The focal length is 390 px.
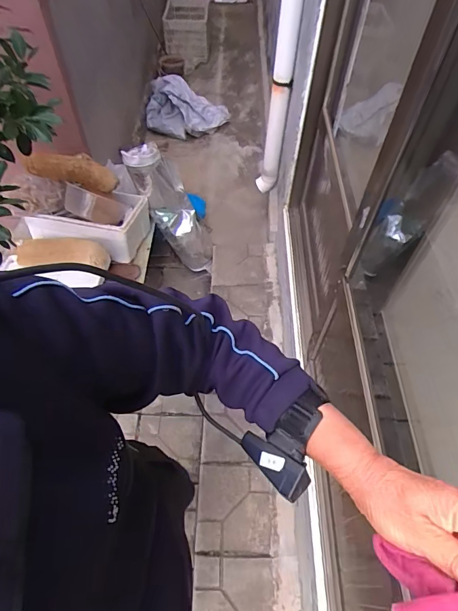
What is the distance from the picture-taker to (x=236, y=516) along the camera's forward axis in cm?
116.9

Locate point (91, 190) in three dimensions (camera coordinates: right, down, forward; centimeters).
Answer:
(-50.0, -42.1, 143.2)

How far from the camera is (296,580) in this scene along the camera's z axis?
1062 millimetres

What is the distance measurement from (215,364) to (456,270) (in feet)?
4.653

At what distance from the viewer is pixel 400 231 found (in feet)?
5.483

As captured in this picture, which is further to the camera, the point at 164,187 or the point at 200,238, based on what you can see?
the point at 200,238

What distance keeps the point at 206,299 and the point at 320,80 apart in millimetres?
1182

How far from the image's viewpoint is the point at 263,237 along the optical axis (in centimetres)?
200.6

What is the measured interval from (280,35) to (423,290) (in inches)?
43.71

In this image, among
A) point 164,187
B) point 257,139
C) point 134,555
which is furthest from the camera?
point 257,139

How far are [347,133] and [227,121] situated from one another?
2.607 ft

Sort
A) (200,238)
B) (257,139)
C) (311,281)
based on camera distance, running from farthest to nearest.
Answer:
1. (257,139)
2. (200,238)
3. (311,281)

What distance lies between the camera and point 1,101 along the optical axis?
80.9 centimetres

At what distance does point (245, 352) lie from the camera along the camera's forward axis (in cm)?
37.6

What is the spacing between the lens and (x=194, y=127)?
2.540 metres

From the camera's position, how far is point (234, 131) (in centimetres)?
262.0

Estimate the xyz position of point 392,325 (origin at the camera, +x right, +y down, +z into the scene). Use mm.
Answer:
(677, 83, 1628)

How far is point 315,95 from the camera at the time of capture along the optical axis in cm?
132.8

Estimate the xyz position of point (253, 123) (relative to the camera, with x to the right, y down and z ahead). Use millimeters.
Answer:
(166, -1225, 2648)

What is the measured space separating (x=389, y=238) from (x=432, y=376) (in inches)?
23.97

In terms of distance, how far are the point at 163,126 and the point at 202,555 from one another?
7.866 ft

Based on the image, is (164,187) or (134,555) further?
(164,187)
